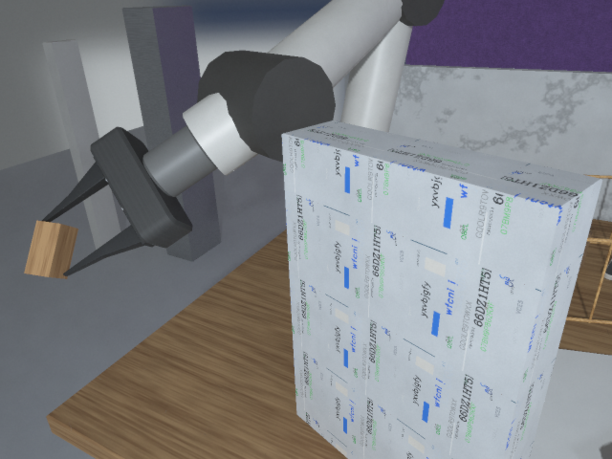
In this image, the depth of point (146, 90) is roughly 227.9 cm.
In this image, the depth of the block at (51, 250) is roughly 45.1 cm.
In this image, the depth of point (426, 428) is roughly 33.8 cm.
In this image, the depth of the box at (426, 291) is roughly 29.5 cm.
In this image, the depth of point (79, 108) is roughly 239.4 cm.
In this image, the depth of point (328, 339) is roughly 39.4 cm.
